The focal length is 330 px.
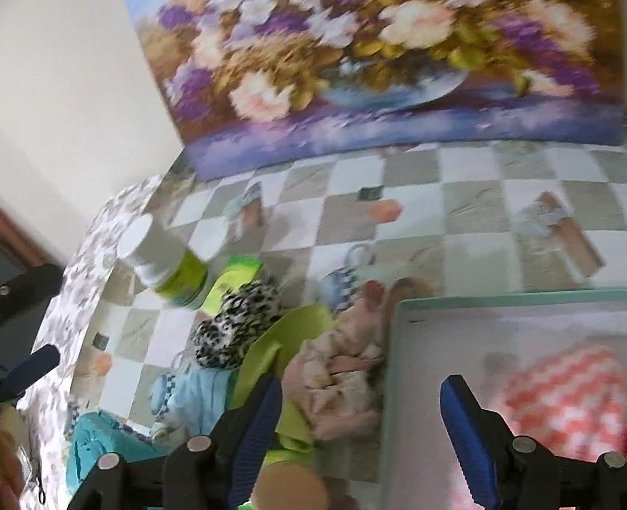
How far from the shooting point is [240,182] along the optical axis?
449 mm

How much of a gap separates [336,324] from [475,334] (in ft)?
0.326

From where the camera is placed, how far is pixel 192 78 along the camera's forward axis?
1.238 ft

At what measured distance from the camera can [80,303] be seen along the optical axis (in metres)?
0.462

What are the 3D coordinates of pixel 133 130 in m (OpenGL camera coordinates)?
(-0.363, 0.254, -0.549)

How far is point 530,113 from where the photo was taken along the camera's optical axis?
0.285 meters

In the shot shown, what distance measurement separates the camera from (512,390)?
6.01 inches

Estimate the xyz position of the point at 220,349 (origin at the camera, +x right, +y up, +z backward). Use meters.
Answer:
(-0.073, -0.071, -0.240)

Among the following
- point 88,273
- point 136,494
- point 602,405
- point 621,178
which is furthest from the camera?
point 88,273

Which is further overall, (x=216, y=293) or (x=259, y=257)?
(x=259, y=257)

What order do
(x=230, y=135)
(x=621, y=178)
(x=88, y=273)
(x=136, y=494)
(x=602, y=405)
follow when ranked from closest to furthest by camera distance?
(x=136, y=494) < (x=602, y=405) < (x=621, y=178) < (x=230, y=135) < (x=88, y=273)

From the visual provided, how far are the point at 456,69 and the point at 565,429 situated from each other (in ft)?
1.124

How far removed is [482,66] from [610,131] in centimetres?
17.8

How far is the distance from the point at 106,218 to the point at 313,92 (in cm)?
52.6

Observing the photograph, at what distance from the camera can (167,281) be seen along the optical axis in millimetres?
291

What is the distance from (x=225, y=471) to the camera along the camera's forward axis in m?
0.066

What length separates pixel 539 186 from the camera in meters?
0.257

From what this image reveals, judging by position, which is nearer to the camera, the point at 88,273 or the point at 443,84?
the point at 443,84

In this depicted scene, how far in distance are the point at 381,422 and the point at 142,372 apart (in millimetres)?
262

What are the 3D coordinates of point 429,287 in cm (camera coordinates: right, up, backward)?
(9.1, -2.5, -24.4)

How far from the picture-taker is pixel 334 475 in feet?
0.612

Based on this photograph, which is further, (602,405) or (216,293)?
(216,293)

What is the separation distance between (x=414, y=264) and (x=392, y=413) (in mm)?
126
